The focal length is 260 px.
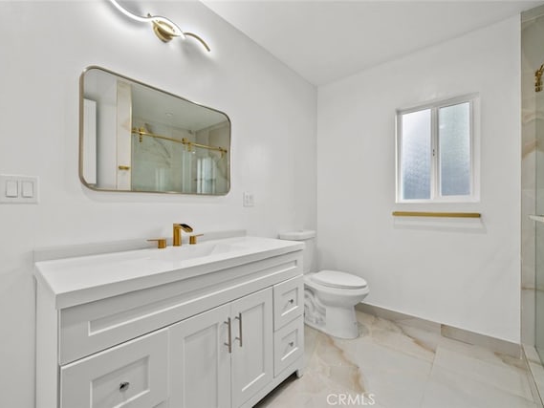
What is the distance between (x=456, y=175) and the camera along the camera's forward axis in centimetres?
213

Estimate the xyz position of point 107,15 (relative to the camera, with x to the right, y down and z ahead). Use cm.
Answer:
(-79, -91, 123)

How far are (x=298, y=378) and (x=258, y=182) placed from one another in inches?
52.8

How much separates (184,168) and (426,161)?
2008 mm

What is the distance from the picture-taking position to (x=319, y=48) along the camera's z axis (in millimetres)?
2147

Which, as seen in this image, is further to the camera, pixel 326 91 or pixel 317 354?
pixel 326 91

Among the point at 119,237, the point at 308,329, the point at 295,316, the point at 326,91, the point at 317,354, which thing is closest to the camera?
the point at 119,237

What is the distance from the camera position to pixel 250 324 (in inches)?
48.5

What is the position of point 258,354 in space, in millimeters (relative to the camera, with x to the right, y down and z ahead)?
(-68, 738, 1270)

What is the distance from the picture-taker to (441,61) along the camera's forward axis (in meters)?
2.11

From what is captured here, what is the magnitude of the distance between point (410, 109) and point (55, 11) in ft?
8.06

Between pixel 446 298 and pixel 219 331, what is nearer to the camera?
pixel 219 331

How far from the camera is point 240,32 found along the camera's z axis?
1934mm

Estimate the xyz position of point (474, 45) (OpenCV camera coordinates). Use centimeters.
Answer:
(149, -117, 197)

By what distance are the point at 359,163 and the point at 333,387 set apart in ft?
5.95

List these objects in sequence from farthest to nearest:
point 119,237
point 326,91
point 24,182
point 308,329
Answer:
point 326,91
point 308,329
point 119,237
point 24,182

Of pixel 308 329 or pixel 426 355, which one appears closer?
pixel 426 355

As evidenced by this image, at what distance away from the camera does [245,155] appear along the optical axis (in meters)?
1.96

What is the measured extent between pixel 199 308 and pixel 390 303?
1940mm

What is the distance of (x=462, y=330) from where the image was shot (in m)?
2.00

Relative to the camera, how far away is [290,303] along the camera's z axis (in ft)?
4.89

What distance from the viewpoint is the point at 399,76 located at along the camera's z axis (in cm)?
230

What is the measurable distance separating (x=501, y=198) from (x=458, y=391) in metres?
1.28
